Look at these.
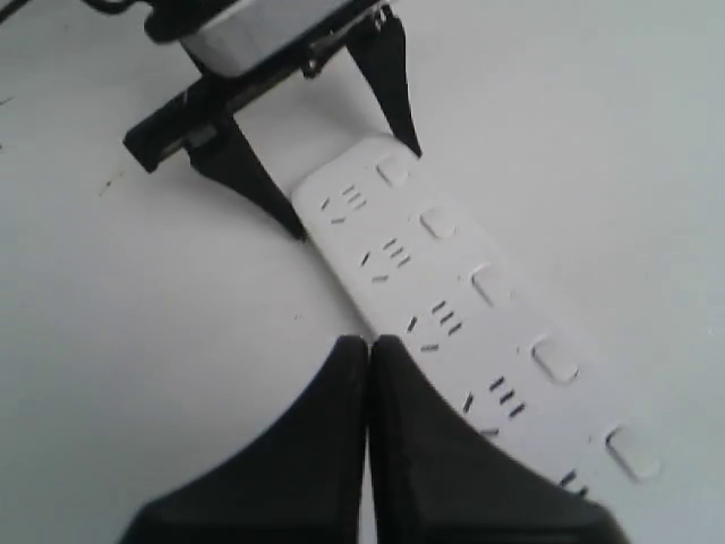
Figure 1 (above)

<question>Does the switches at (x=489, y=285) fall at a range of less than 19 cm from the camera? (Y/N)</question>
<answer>N</answer>
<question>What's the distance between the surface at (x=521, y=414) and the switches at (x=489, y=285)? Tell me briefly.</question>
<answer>Around 5.9 cm.</answer>
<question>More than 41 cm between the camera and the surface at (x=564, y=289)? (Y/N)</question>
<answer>N</answer>
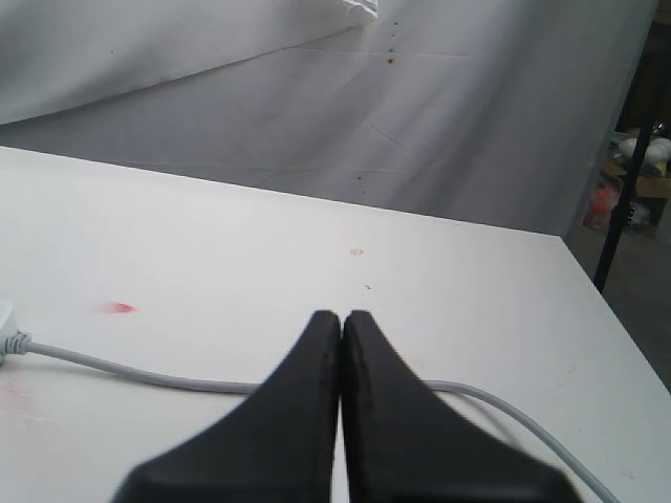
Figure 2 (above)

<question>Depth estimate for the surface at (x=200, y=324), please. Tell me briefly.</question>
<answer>42.7 cm or so.</answer>
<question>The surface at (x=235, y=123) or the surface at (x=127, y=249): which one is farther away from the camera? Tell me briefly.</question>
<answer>The surface at (x=235, y=123) is more distant.</answer>
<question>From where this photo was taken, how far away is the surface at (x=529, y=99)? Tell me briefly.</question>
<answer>It's roughly 99.9 cm from the lens.</answer>
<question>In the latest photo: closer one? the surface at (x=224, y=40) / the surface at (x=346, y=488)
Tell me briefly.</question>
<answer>Looks like the surface at (x=346, y=488).</answer>
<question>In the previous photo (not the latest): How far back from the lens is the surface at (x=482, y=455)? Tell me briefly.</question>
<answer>That's 7.1 cm.</answer>
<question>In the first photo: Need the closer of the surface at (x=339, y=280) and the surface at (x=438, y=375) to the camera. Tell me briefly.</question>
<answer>Closer: the surface at (x=438, y=375)</answer>
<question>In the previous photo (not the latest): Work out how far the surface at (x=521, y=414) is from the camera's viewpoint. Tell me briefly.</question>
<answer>The surface at (x=521, y=414) sits about 22.3 cm away.</answer>
